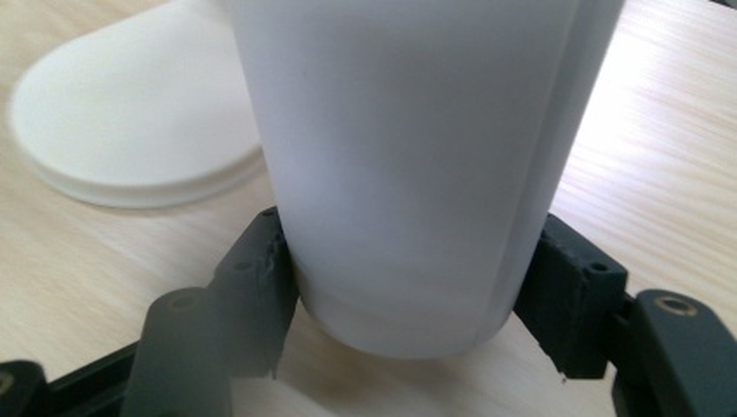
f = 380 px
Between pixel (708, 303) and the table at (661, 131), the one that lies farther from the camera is the table at (661, 131).
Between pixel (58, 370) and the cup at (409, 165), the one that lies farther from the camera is pixel (58, 370).
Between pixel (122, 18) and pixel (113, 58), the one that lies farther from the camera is pixel (122, 18).
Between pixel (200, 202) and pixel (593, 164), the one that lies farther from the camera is pixel (593, 164).
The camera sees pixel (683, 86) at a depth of 8.7 inches.
